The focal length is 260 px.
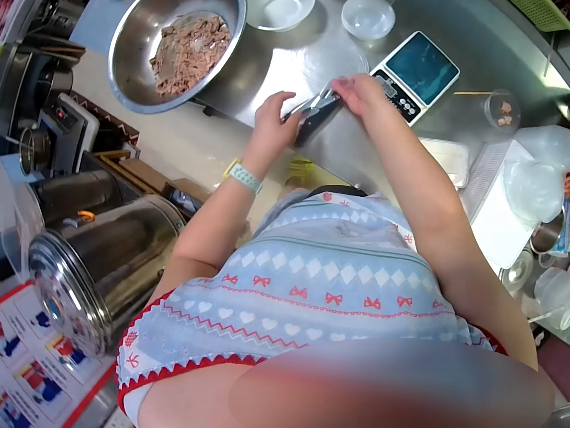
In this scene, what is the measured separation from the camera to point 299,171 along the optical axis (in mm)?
1318

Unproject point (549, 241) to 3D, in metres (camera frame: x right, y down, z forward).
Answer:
(0.731, 0.083, 0.441)

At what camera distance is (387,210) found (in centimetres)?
47.2

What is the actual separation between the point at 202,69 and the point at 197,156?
43.90 inches

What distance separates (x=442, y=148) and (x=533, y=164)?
0.220m

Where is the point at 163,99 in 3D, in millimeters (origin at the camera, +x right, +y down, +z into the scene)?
(-320, -287, 573)

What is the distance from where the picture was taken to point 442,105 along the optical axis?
0.491 m

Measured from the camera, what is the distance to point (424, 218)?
12.74 inches

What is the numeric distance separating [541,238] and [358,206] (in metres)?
0.573

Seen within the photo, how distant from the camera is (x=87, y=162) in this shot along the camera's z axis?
1.118 m

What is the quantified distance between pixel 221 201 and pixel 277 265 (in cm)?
19.8

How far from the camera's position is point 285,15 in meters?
0.501

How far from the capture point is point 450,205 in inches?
12.28

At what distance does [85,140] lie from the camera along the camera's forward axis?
112.9 centimetres

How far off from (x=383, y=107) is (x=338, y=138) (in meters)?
0.191

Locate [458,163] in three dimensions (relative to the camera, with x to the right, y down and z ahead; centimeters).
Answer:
(39.8, -11.9, 50.0)

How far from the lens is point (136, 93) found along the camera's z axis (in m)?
0.535

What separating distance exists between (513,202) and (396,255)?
370mm
